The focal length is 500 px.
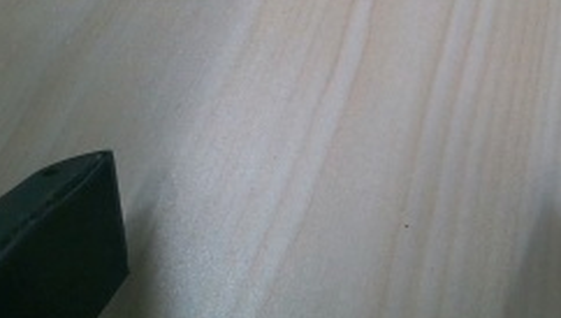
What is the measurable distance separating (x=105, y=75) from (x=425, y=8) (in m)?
0.080

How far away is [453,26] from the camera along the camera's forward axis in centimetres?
12.1

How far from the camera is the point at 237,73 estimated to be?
11.8 cm

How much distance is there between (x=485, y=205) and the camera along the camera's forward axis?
102mm

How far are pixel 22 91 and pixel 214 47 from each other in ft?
0.147

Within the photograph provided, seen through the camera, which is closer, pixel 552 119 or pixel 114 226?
pixel 114 226

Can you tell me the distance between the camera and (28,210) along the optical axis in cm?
6.6

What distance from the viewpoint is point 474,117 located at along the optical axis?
0.111m

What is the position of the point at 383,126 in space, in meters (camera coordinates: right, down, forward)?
(0.023, -0.007, 0.111)

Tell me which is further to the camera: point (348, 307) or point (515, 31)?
point (515, 31)

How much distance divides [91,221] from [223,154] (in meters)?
0.038

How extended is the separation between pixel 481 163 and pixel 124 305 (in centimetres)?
7.8

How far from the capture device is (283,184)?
106 millimetres

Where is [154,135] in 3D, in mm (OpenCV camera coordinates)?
(-27, -5, 112)

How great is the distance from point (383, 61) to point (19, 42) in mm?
88

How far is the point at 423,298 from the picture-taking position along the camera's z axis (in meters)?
0.095

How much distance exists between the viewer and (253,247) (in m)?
0.101

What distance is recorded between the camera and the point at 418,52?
0.118 metres

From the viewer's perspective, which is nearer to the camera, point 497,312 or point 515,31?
point 497,312

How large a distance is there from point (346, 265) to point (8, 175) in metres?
0.073

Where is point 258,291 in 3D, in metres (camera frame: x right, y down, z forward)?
(-0.004, 0.025, 0.098)
